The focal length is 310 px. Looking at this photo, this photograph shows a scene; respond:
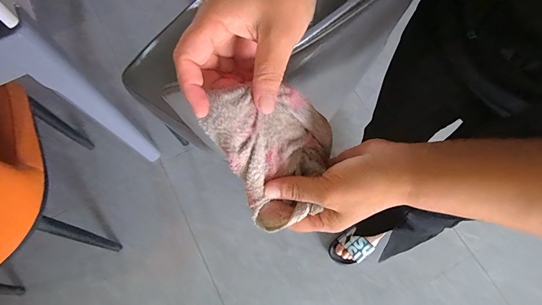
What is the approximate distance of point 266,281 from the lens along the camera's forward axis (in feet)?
3.420

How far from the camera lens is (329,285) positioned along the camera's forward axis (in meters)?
1.034

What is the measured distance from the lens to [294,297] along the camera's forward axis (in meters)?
1.020

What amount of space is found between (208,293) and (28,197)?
0.605 metres

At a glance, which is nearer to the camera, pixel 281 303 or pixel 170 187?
pixel 281 303

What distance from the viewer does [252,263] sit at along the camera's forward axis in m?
1.067

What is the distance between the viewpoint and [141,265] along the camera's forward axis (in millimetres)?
1075

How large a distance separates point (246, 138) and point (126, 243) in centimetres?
103.6

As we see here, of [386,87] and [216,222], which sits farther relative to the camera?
[216,222]

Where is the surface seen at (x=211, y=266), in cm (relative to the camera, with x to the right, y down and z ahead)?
(-19.9, 38.0, 103.9)

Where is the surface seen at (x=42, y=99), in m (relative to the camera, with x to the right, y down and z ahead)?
(-0.804, -0.185, 1.098)

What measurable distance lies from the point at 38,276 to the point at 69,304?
157 mm

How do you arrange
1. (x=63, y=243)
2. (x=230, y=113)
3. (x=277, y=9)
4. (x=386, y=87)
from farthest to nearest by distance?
(x=63, y=243)
(x=386, y=87)
(x=230, y=113)
(x=277, y=9)

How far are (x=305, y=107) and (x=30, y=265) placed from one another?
124.6 cm

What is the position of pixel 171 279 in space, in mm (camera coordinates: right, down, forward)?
(-336, 429, 1057)

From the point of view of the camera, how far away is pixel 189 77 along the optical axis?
216 mm

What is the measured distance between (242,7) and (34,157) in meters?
0.818

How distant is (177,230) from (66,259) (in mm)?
395

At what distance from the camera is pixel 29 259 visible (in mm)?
1077

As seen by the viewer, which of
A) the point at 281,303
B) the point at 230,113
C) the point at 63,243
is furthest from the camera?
the point at 63,243

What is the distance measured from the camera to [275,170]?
0.272m

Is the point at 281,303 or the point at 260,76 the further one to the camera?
the point at 281,303

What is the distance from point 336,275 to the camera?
104.2 cm
